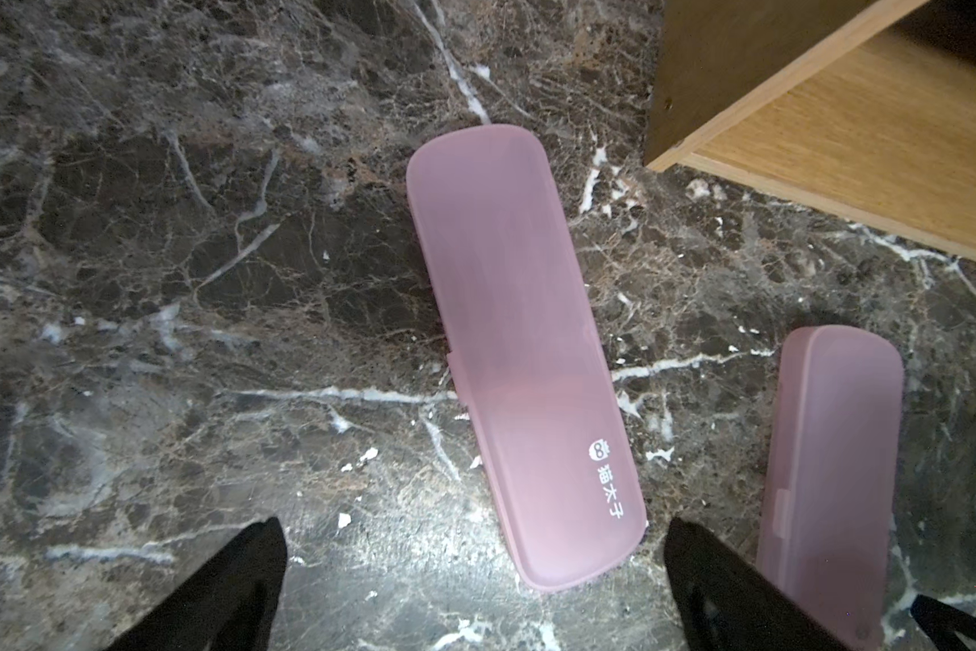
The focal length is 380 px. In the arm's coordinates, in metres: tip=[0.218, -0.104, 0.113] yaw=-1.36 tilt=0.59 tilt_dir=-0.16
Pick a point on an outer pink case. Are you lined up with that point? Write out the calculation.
Outer pink case: at (527, 360)
Where the gripper would land: (436, 446)
Error right in the picture ≈ 0.042 m
Error up in the picture ≈ 0.040 m
Picture right, in the arm's axes = (cos(yaw), sin(yaw)) = (cos(-1.36), sin(-1.36)) = (0.209, -0.978)
Picture up, in the arm's axes = (-sin(yaw), cos(yaw)) = (0.978, 0.209)
Move = error right * picture right + error up * picture up = 0.042 * (0.209, -0.978) + 0.040 * (0.978, 0.209) = (0.048, -0.033) m
New position = tip + move = (0.218, -0.104) + (0.048, -0.033) = (0.266, -0.137) m
Length of the move = sqrt(0.048^2 + (-0.033)^2) = 0.058 m
Lined up (within 0.02 m)? 0.058 >= 0.02, so no
